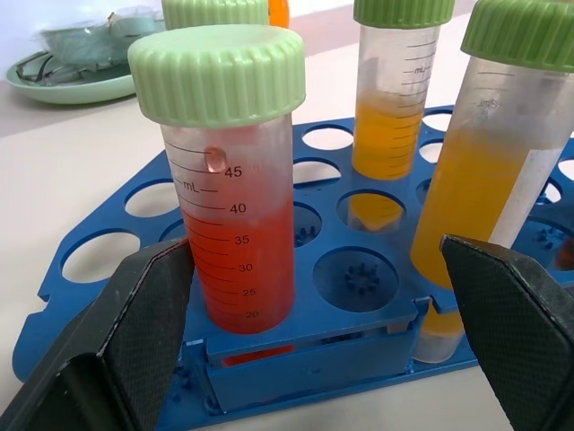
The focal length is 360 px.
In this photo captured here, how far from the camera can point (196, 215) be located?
8.1 centimetres

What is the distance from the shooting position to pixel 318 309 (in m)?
0.107

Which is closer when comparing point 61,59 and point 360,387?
point 360,387

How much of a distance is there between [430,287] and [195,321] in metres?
0.072

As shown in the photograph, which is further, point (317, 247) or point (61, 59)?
point (61, 59)

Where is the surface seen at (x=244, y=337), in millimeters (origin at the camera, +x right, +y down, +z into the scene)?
(-12, 34, 100)

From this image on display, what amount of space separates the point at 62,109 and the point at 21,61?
120 mm

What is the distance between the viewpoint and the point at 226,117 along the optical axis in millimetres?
65

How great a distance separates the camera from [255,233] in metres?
0.082

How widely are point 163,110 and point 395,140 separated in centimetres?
11.2

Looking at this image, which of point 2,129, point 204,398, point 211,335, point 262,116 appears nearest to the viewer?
point 262,116

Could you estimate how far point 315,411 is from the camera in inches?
4.98

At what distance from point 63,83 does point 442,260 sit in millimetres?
427

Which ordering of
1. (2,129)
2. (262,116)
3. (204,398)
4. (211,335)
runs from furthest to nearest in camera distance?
1. (2,129)
2. (204,398)
3. (211,335)
4. (262,116)

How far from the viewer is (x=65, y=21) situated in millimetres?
441

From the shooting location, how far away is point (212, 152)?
7.1 centimetres

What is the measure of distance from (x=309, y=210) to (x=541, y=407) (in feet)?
0.325

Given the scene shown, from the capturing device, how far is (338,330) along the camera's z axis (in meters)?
0.102

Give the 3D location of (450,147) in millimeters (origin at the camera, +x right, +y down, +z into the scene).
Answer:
(45, -19, 96)

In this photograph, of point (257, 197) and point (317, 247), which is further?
point (317, 247)

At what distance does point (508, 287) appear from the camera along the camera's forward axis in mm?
70

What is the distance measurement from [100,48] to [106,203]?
0.927ft

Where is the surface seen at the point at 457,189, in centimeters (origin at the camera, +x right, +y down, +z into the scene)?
(4.7, -0.7, 9.7)
